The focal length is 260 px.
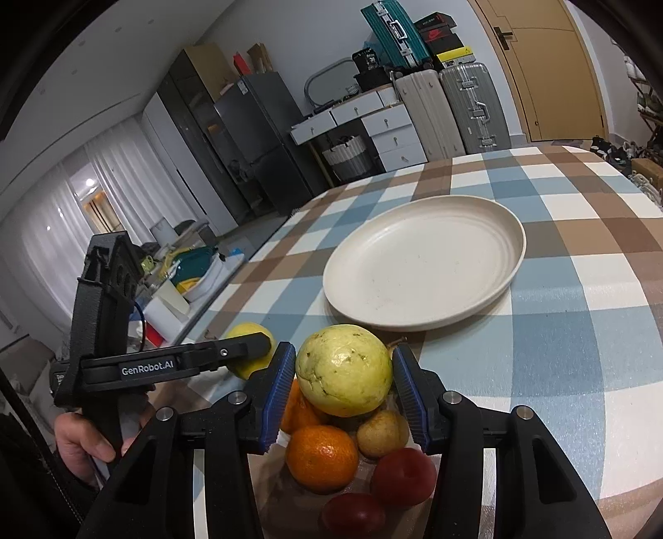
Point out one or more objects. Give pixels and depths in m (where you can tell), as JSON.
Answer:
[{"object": "citrus", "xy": [247, 330]}, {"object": "small pear", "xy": [382, 433], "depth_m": 0.117}, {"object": "cream plate", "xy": [361, 317], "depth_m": 0.212}, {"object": "pale yellow-green guava", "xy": [344, 369], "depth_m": 0.109}]

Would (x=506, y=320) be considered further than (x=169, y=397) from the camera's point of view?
No

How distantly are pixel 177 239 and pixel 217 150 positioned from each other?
7.388 feet

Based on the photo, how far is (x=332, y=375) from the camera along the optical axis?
108 mm

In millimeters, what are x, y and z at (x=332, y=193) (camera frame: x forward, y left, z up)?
(631, 30, 244)

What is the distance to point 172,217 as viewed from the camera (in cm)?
326.6

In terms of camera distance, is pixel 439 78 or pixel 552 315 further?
pixel 439 78

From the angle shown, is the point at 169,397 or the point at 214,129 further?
the point at 214,129

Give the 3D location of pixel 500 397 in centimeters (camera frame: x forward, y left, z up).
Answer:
(12.6, -9.8, -6.9)

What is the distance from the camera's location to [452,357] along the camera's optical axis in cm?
16.7

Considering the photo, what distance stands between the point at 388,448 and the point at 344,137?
100.79 inches

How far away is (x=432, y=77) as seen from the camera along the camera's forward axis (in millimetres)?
1268

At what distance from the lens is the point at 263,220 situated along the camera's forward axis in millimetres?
3196

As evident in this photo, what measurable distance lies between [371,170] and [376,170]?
0.06 meters

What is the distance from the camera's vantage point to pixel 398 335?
20.2cm

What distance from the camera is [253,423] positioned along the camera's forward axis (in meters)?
0.07

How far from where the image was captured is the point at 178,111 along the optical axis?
2.45 metres

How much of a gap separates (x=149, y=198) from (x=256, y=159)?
2070 mm
